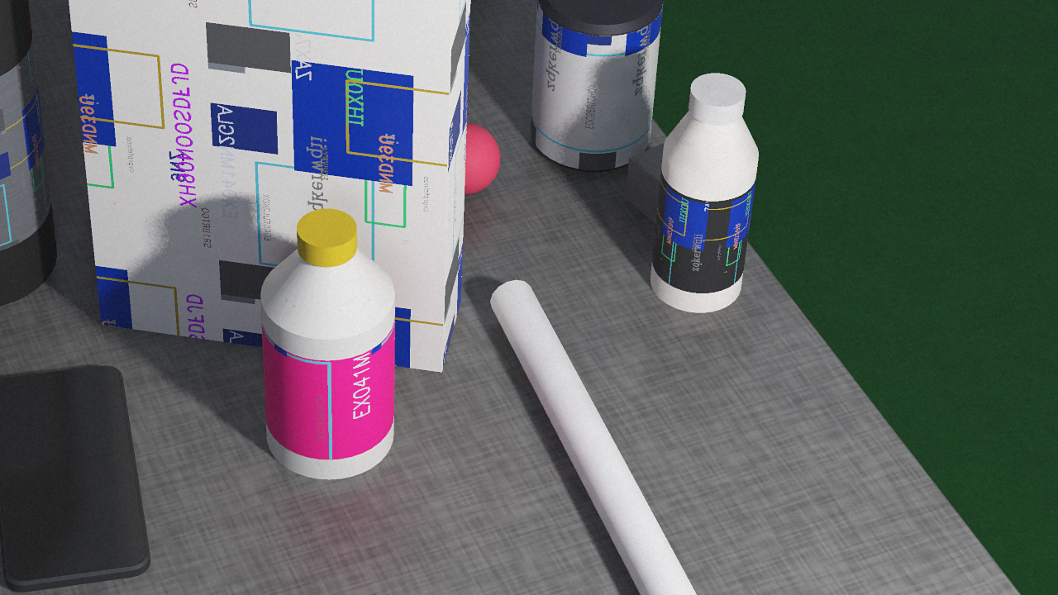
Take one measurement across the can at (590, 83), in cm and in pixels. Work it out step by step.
Real size ≈ 7.2 cm
Opposite edges: (533, 81), (654, 87)
Apparent size = sqrt((654 - 533)^2 + (87 - 81)^2) = 121 px
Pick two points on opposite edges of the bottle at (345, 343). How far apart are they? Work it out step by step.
Real size ≈ 6.7 cm
Opposite edges: (263, 343), (394, 343)
Apparent size = 394 - 263 = 131 px
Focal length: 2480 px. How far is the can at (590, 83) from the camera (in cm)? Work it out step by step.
Depth = focal length * real size / apparent size = 2480 * 7.2 / 121 = 147.6 cm
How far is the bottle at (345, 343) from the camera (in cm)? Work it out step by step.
Depth = focal length * real size / apparent size = 2480 * 6.7 / 131 = 126.8 cm
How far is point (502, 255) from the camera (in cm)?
144.7
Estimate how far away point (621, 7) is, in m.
1.448
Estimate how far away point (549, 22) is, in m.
1.448
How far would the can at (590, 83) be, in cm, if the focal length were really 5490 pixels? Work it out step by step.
Depth = focal length * real size / apparent size = 5490 * 7.2 / 121 = 326.7 cm
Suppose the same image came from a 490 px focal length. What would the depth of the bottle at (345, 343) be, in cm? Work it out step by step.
Depth = focal length * real size / apparent size = 490 * 6.7 / 131 = 25.1 cm
